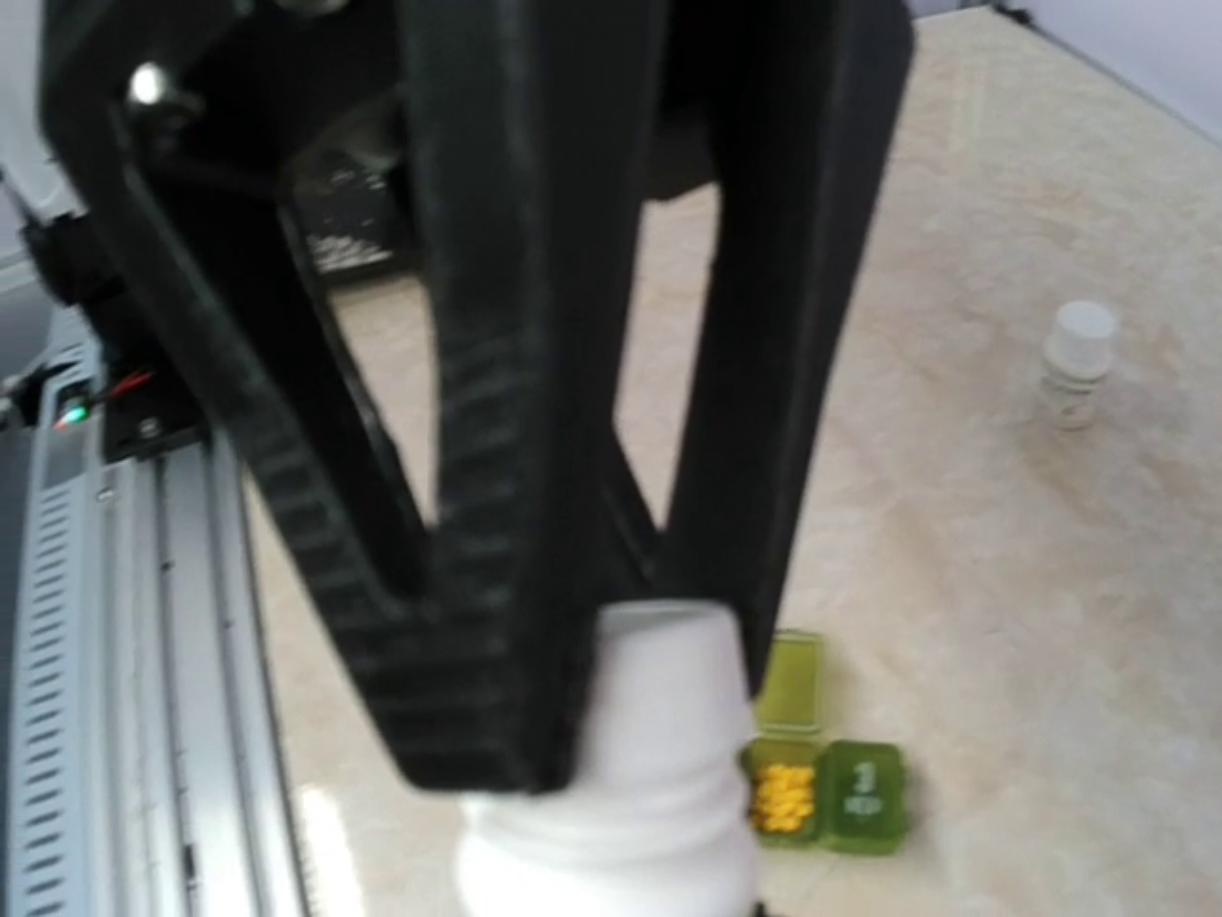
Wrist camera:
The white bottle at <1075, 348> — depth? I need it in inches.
16.9 inches.
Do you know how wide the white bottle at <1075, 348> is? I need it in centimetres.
3.1 centimetres.
